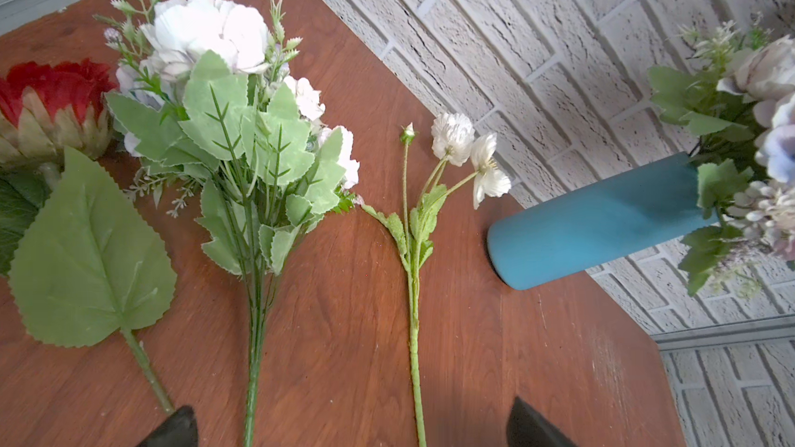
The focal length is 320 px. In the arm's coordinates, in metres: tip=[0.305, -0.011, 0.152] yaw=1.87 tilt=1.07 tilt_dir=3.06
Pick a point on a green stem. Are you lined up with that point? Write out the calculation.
Green stem: pixel (139, 352)
Where the gripper would land if lowered straight down: (224, 422)
Offset right in the image ≈ -0.056 m
Offset up in the image ≈ 0.032 m
Image right, in the arm's axes = (cos(yaw), sin(yaw)) = (cos(1.87), sin(1.87)) = (-0.295, 0.956)
Image up, in the arm's axes = (-sin(yaw), cos(yaw)) = (-0.956, -0.295)
Move = offset right × image right + offset up × image up = -0.056 × (-0.295, 0.956) + 0.032 × (-0.956, -0.295) = (-0.014, -0.063) m
Goal = tip + move = (0.305, -0.011) + (-0.014, -0.063) = (0.291, -0.074) m
Distance to move = √((-0.014)² + (-0.063)²) = 0.065 m
Lined up (within 0.02 m)? 0.065 ≥ 0.02, so no
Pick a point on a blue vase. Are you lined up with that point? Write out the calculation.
Blue vase: pixel (638, 208)
Where the gripper would land if lowered straight down: (224, 422)
Offset right in the image ≈ 0.333 m
Offset up in the image ≈ 0.174 m
Image right, in the arm's axes = (cos(yaw), sin(yaw)) = (cos(1.87), sin(1.87)) = (-0.295, 0.956)
Image up, in the arm's axes = (-sin(yaw), cos(yaw)) = (-0.956, -0.295)
Move = offset right × image right + offset up × image up = 0.333 × (-0.295, 0.956) + 0.174 × (-0.956, -0.295) = (-0.265, 0.267) m
Goal = tip + move = (0.305, -0.011) + (-0.265, 0.267) = (0.040, 0.256) m
Distance to move = √((-0.265)² + 0.267²) = 0.376 m
Lined up (within 0.02 m)? 0.376 ≥ 0.02, so no
